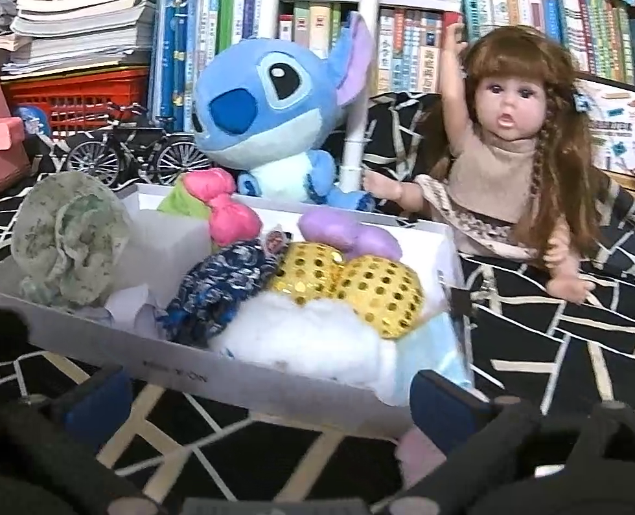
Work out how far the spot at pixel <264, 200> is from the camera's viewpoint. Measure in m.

Roughly 0.427 m

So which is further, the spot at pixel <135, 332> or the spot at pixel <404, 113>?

The spot at pixel <404, 113>

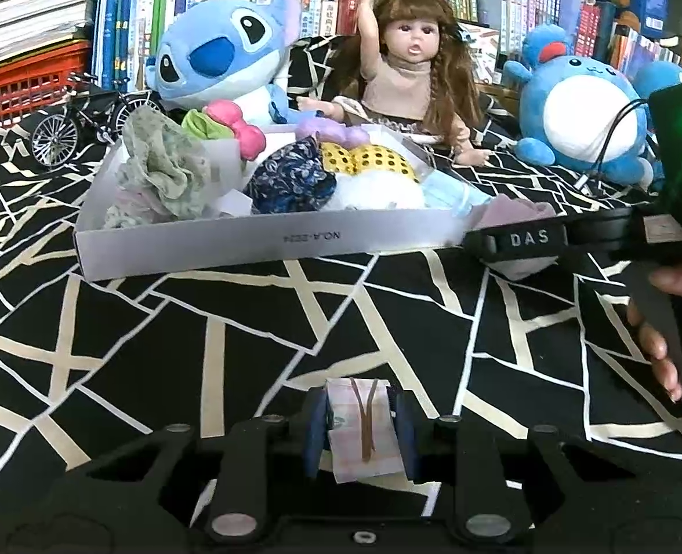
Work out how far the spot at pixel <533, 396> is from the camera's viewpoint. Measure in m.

Roughly 0.200 m

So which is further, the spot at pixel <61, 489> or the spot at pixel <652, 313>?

The spot at pixel <652, 313>

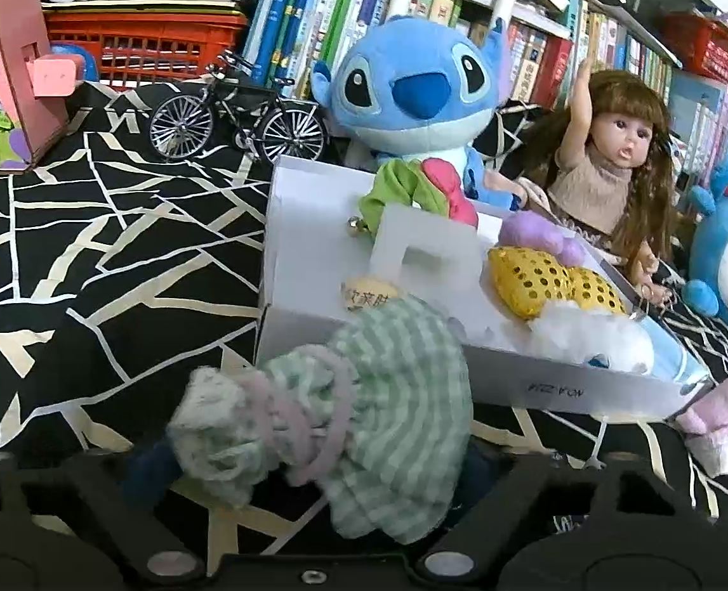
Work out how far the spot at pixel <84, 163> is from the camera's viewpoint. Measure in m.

Roughly 0.339 m

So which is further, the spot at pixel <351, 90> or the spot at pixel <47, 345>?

The spot at pixel <351, 90>

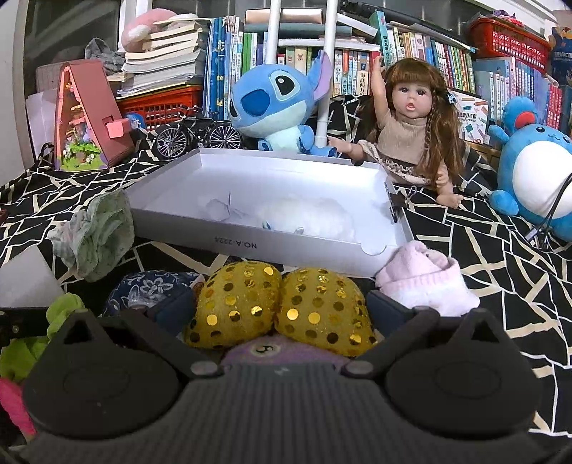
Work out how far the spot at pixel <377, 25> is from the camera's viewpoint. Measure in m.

Roughly 0.397 m

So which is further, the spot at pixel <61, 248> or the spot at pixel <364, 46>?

The spot at pixel <364, 46>

